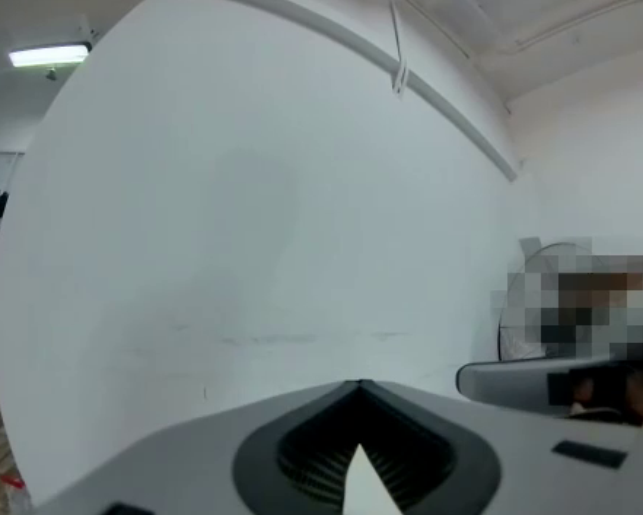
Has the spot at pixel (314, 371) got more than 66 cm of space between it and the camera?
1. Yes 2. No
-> 2
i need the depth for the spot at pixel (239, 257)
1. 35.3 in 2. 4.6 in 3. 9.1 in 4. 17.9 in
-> 4
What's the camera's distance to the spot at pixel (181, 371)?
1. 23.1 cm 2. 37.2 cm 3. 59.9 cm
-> 2
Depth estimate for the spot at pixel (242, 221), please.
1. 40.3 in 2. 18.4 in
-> 2
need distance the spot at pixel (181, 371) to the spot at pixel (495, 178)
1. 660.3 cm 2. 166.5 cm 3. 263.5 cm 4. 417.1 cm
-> 2
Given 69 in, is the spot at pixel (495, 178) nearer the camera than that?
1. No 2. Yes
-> 2
